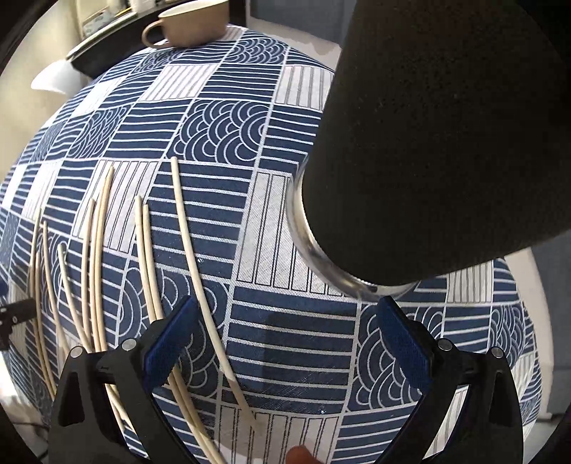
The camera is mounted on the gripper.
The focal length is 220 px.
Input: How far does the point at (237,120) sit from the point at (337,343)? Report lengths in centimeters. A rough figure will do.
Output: Looks like 18 centimeters.
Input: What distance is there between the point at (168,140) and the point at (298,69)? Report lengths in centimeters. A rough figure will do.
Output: Somewhere around 15 centimeters.
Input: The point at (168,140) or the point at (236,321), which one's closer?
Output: The nearer one is the point at (236,321).
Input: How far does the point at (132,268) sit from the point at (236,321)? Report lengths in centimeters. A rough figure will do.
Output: Roughly 8 centimeters in a straight line.
